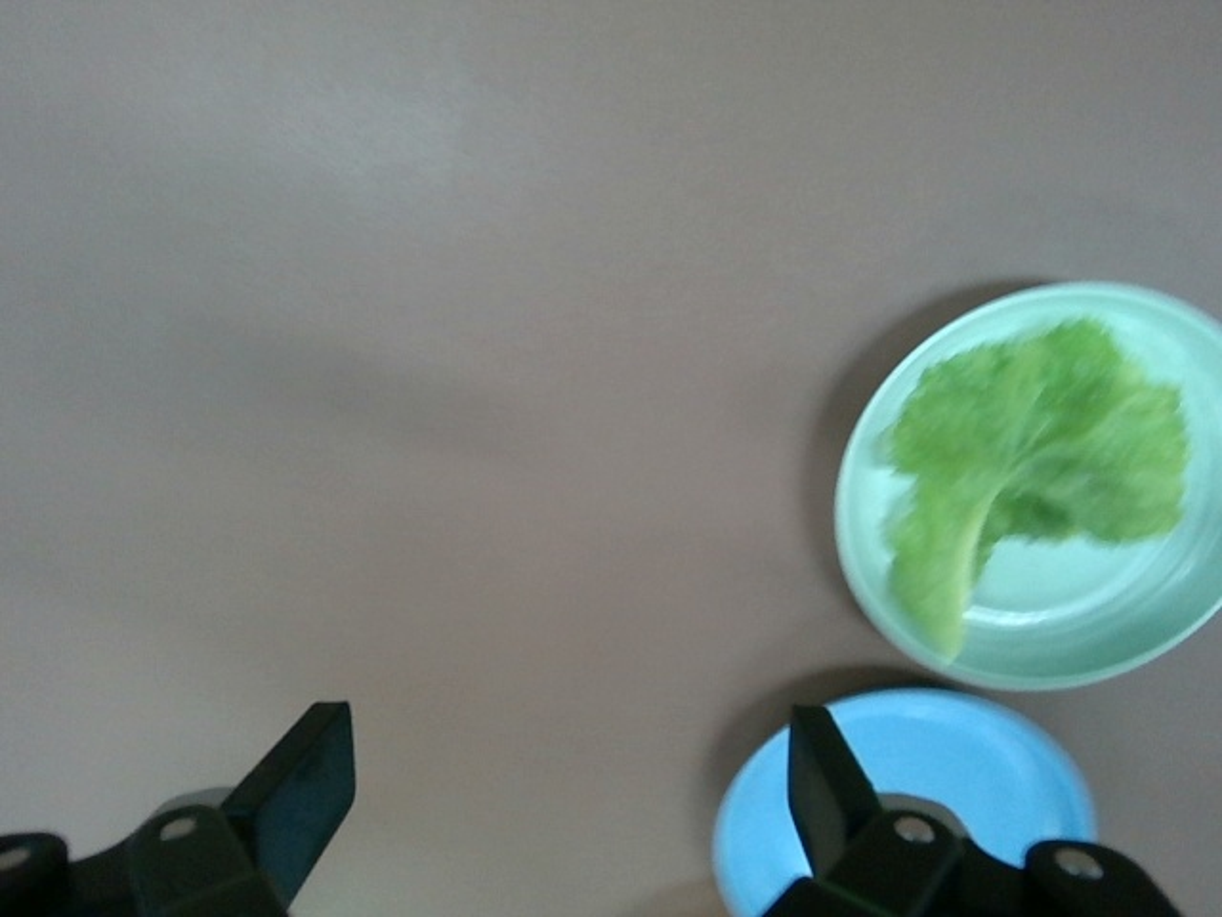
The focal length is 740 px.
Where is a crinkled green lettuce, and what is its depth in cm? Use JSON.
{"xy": [1045, 438], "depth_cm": 35.0}
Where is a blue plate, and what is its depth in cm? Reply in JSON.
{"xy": [951, 749], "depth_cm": 40.6}
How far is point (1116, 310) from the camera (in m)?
0.330
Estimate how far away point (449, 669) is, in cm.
43.2
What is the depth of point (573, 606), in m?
0.414
